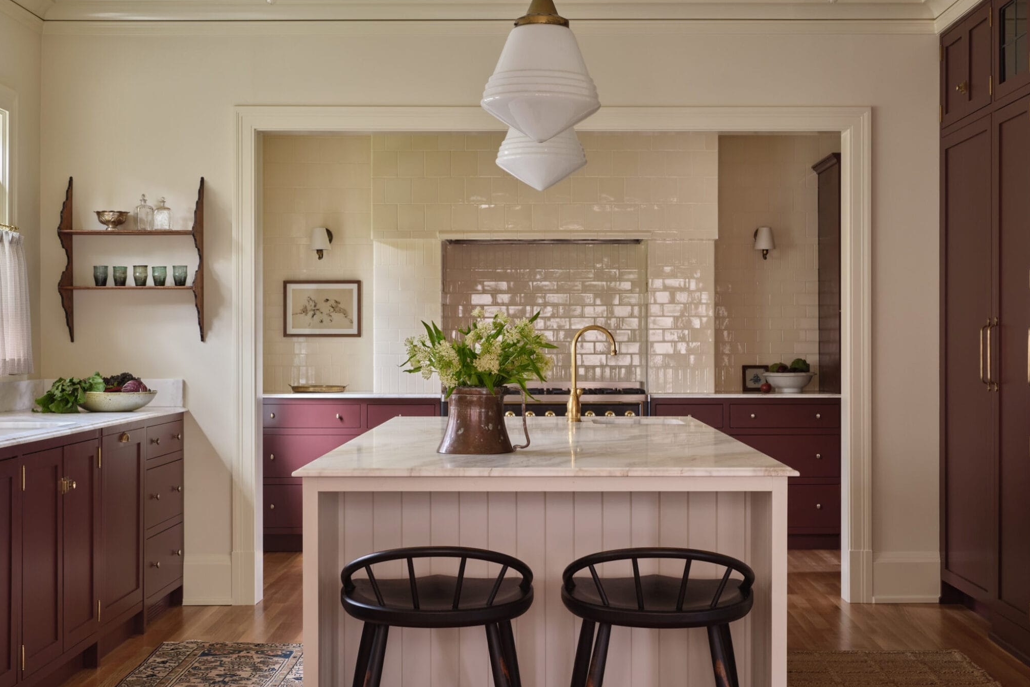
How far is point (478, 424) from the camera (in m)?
2.672
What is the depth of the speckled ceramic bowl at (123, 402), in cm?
421.1
